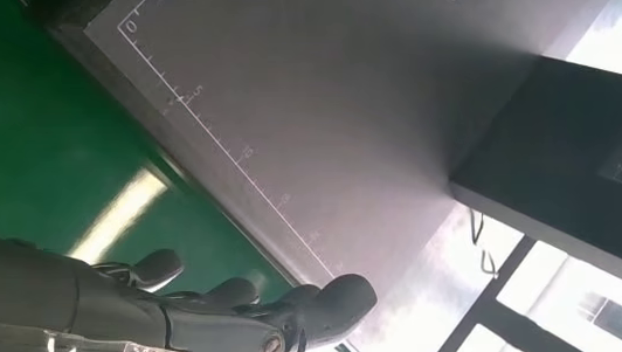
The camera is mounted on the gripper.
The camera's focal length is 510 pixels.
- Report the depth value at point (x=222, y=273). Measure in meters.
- Maybe 0.296m.
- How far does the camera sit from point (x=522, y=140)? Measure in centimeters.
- That's 35.1cm.
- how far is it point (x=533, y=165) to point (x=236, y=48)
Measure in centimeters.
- Close to 22.9cm.
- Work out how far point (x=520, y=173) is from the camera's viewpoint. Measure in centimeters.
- Roughly 34.2cm from the viewpoint.
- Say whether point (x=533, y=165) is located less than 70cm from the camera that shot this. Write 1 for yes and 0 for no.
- 1
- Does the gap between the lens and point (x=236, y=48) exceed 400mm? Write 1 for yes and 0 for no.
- 0
